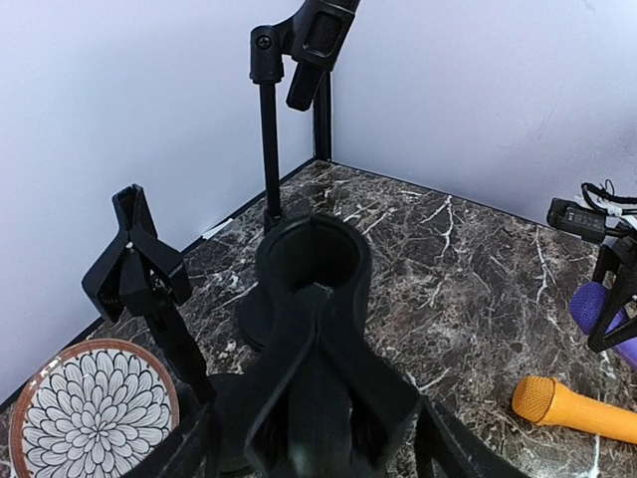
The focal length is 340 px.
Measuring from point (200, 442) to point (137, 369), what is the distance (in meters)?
0.297

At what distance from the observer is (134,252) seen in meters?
0.147

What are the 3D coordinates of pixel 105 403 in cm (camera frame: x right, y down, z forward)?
(-21.7, 17.3, 28.8)

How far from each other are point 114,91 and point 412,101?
0.524 m

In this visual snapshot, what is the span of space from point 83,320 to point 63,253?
106 mm

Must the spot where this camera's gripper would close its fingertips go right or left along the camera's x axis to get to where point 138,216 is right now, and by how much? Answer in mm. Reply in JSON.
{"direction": "left", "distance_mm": 90}

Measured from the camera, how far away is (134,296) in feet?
0.443

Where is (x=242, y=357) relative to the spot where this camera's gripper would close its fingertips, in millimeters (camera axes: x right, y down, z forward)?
(-76, 73, 261)

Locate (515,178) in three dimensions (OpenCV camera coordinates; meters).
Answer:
(0.394, -0.118, 0.570)

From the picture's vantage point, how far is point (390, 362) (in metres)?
0.339

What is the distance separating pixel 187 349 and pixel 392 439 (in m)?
0.159

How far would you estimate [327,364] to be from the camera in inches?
3.44

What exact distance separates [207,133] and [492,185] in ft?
1.755

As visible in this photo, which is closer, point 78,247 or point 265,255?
point 265,255

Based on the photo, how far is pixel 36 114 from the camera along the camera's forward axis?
0.267m

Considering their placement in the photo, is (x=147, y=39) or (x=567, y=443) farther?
(x=147, y=39)

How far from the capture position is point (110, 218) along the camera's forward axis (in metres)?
0.395

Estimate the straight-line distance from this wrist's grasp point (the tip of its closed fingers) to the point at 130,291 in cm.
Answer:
9.6

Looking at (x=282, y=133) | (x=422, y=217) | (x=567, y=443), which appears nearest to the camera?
(x=567, y=443)

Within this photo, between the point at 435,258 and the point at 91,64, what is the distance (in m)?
0.514

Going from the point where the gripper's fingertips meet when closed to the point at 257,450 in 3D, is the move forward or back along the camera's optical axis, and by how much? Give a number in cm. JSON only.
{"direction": "back", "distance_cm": 1.9}

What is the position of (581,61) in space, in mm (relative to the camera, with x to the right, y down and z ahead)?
(448, -295, 384)

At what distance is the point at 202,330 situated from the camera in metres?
0.382

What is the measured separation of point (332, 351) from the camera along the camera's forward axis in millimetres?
88

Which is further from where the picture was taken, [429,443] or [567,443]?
[567,443]

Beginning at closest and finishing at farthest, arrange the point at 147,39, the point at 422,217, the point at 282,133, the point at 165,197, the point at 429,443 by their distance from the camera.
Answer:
the point at 429,443, the point at 147,39, the point at 165,197, the point at 422,217, the point at 282,133

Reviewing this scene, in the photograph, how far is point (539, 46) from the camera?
0.416 m
